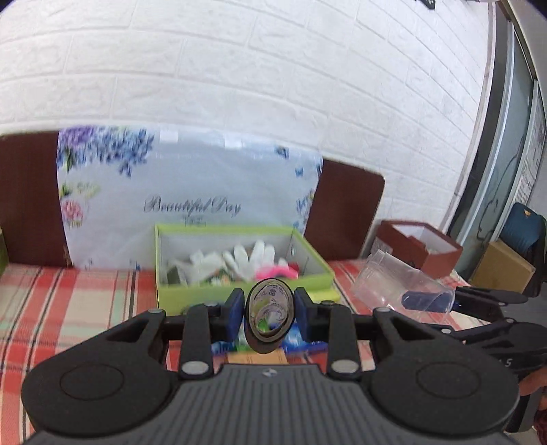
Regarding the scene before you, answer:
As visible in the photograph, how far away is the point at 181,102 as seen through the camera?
0.359 meters

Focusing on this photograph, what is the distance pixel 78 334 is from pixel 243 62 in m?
0.504

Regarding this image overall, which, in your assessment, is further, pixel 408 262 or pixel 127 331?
pixel 408 262

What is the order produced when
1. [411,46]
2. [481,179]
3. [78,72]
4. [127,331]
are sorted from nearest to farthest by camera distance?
[127,331], [78,72], [411,46], [481,179]

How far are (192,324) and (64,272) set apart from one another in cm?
45.4

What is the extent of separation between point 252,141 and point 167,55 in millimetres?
217

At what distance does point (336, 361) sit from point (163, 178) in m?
0.396

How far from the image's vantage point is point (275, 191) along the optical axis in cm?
48.2

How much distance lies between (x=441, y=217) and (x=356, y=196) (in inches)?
22.21

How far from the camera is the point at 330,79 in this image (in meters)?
0.430

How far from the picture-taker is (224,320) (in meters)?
0.096

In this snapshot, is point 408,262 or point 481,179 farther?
point 481,179

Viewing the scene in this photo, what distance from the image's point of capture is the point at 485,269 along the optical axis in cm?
118.6

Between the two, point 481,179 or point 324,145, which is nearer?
point 324,145

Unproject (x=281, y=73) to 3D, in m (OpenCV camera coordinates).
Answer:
(0.021, -0.284, 0.393)

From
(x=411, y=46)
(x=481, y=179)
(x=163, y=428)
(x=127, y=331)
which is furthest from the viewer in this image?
(x=481, y=179)

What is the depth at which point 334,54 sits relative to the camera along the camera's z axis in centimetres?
40.4

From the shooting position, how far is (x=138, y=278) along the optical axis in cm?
41.9

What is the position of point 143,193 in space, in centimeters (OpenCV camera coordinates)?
(-20.9, -6.2, 38.2)

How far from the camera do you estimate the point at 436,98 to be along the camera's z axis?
0.553 m

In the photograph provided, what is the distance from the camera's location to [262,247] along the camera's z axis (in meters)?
0.501

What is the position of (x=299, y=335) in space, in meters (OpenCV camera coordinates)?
(0.047, 0.163, 0.373)

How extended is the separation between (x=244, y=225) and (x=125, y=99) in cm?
32.1
